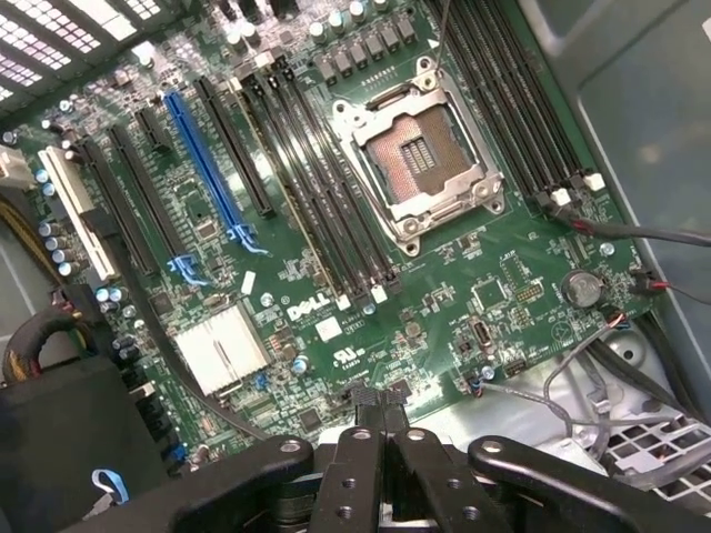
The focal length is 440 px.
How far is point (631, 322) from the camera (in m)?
0.28
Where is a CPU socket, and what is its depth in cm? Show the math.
Position in the image: (413, 144)
Edge pixels: (386, 91), (451, 219)
Size in pixels = √((451 − 386)² + (219 − 91)²) = 144 px
True size ≈ 8.4 cm
Distance = focal length × true size / size in pixels = 440 × 8.4 / 144 = 25.7 cm
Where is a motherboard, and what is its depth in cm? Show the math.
Position in the image: (324, 177)
Edge pixels: (106, 318), (557, 92)
Size in pixels = √((557 − 106)² + (318 − 92)²) = 504 px
True size ≈ 30.9 cm
Distance = focal length × true size / size in pixels = 440 × 30.9 / 504 = 27.0 cm
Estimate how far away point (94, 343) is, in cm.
25.3
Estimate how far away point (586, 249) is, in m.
0.26
